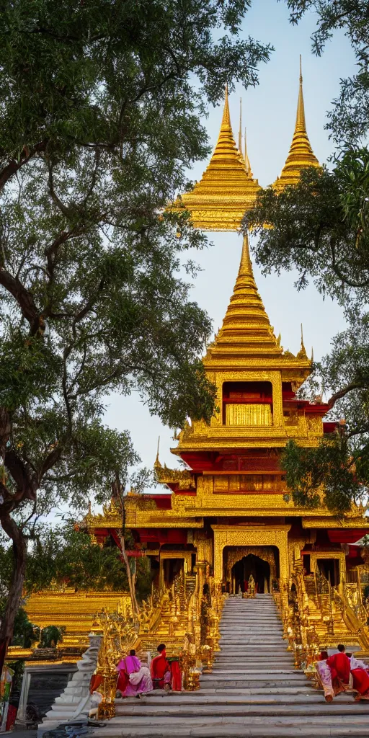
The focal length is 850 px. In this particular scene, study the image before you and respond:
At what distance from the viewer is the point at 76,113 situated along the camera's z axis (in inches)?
399

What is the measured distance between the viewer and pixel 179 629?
18.1m

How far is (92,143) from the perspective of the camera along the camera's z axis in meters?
12.4

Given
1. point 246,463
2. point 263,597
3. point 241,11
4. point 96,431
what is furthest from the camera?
point 246,463

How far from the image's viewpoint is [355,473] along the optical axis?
1330 centimetres

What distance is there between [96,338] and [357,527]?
54.0 feet

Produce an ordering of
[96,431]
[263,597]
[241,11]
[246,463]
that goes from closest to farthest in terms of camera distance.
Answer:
[241,11] → [96,431] → [263,597] → [246,463]

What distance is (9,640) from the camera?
1213cm

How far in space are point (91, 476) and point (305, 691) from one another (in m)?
5.01

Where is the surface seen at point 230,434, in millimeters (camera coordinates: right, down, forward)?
(1552, 2236, 28703)

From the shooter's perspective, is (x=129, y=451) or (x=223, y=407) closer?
(x=129, y=451)

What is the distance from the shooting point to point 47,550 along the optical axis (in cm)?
1414

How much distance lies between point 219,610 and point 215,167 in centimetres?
2589

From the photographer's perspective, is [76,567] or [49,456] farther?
[76,567]

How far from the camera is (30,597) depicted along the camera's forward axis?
77.5 ft

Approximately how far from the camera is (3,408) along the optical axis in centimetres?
1098

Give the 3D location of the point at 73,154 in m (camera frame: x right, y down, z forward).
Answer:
(-1.44, -2.77, 10.93)

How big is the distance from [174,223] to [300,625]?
891 cm

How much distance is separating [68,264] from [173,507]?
52.5 feet

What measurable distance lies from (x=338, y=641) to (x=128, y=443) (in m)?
6.40

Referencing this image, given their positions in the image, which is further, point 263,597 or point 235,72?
point 263,597

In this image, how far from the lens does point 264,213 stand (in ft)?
43.4

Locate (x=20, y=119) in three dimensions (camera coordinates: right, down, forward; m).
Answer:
(-1.95, -2.95, 10.05)
